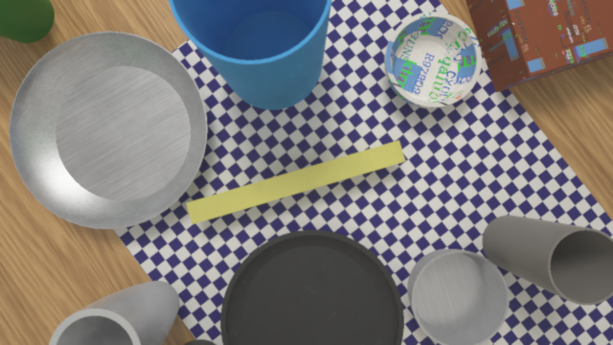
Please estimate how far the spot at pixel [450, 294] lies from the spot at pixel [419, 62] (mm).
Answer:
221
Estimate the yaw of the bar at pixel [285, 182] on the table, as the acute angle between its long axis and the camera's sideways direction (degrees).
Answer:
16
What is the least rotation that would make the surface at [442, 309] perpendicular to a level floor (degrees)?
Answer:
90
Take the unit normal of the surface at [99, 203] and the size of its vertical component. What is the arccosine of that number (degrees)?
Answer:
34
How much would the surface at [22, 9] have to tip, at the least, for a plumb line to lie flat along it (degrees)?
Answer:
6
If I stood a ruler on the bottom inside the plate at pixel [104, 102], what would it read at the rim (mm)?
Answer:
21
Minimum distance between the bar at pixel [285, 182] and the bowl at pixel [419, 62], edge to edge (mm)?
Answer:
34
